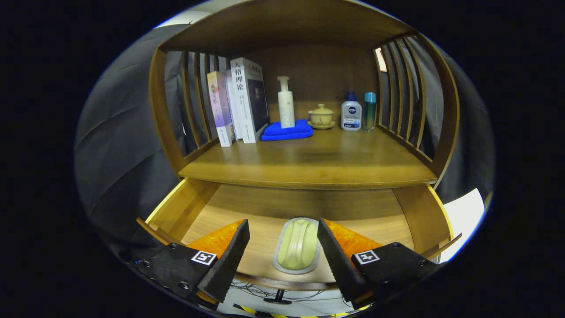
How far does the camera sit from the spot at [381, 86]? 32.5 cm.
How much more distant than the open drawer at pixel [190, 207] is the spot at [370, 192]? That's about 5.2 cm.
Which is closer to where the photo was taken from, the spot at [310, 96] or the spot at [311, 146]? It's the spot at [311, 146].
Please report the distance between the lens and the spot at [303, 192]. 34.2 cm, roughly.
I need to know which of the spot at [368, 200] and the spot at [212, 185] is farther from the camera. The spot at [212, 185] is the farther one.
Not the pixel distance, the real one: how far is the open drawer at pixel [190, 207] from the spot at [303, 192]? 27.3 cm or so.
